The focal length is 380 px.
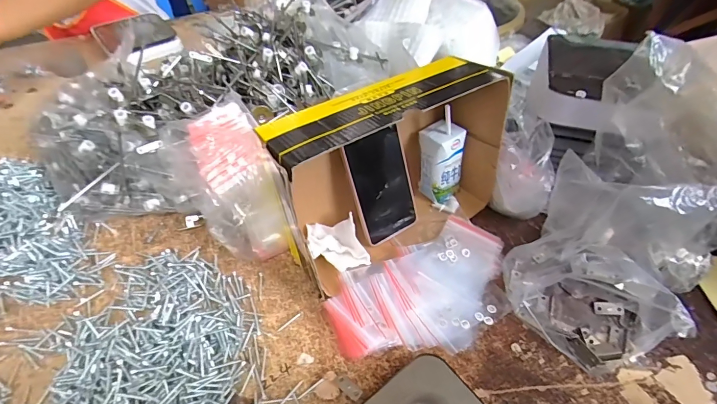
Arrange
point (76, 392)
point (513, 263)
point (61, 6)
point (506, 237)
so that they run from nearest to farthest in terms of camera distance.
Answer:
point (76, 392)
point (513, 263)
point (506, 237)
point (61, 6)

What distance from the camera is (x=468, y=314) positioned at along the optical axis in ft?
1.380

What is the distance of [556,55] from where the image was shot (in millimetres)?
474

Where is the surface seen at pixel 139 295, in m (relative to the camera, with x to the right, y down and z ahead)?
(-0.253, 0.108, 0.434)

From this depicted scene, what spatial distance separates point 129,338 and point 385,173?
451mm

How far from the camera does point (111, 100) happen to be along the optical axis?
1.837ft

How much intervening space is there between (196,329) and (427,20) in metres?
0.655

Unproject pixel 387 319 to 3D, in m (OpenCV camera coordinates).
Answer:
(0.030, 0.125, 0.398)

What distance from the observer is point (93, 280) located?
0.449 metres

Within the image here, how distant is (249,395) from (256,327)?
6.8 centimetres

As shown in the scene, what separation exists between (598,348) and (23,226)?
700 millimetres

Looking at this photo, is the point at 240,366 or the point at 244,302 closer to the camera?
the point at 240,366

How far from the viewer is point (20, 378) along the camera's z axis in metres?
0.377

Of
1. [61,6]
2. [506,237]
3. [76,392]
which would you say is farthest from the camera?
[61,6]

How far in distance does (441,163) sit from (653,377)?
0.313 meters

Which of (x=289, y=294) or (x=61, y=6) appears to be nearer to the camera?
(x=289, y=294)

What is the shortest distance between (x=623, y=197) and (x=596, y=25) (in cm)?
166.5

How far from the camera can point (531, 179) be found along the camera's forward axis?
44.4 centimetres

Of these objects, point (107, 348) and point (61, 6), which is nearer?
point (107, 348)

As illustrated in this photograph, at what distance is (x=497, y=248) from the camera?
0.479m

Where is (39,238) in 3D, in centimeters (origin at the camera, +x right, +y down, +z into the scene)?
(-39.5, 4.5, 46.5)

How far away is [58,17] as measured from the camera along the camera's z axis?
0.677m

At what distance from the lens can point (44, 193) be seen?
0.520 metres
